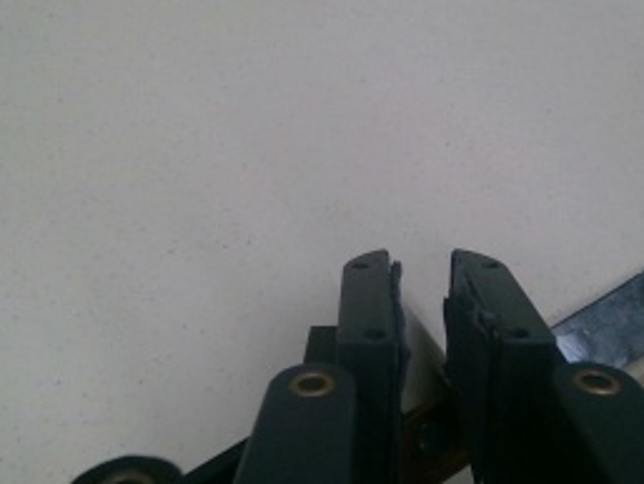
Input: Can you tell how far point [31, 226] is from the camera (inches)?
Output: 4.8 in
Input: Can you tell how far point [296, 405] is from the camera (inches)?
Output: 2.5 in
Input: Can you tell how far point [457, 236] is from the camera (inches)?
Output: 4.9 in
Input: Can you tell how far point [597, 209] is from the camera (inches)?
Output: 5.1 in
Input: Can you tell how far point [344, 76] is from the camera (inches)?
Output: 5.8 in
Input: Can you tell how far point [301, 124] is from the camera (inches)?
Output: 5.5 in
